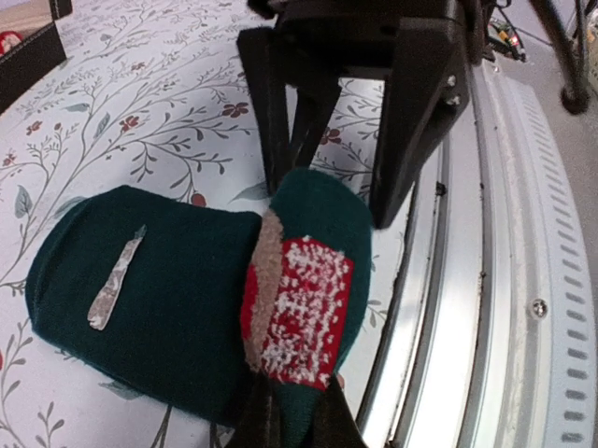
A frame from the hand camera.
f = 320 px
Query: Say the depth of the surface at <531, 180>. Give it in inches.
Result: about 7.1 in
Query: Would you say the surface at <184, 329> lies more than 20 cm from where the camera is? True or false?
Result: false
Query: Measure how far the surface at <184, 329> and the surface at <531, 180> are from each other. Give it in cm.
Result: about 22.7 cm
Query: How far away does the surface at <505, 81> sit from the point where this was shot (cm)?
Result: about 26.8 cm
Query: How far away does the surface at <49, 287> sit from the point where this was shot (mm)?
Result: about 109 mm
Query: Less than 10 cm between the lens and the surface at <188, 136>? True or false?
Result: false
